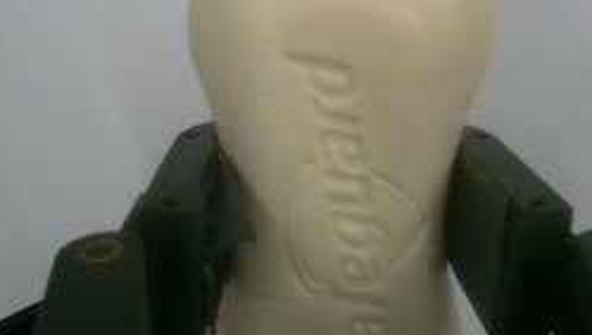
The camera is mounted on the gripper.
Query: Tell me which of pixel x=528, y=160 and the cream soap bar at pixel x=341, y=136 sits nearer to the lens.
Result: the cream soap bar at pixel x=341, y=136
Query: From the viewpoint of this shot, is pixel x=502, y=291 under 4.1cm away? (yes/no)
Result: no
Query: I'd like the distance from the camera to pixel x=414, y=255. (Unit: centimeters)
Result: 8.3cm
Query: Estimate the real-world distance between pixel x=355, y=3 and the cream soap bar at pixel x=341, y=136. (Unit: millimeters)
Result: 19mm
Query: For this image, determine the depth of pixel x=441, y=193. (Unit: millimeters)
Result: 86mm
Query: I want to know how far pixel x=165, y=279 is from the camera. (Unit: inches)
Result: 2.8in
